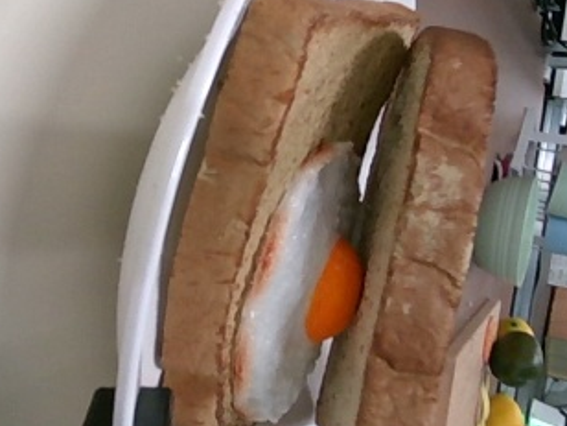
- closest to lens, pixel 229,284 or the fried egg @ 299,290: pixel 229,284
- closest to lens, pixel 280,419 or pixel 52,415: pixel 52,415
- closest to lens, pixel 74,150 or pixel 277,384: pixel 74,150
- true distance pixel 120,148 to the fried egg @ 299,290: 63 mm
- distance from camera to pixel 105,179: 186 mm
- distance between pixel 74,150 and pixel 280,419: 118 mm
- distance camera to pixel 120,148: 189 mm
- line length pixel 52,415 to pixel 105,179: 63 mm
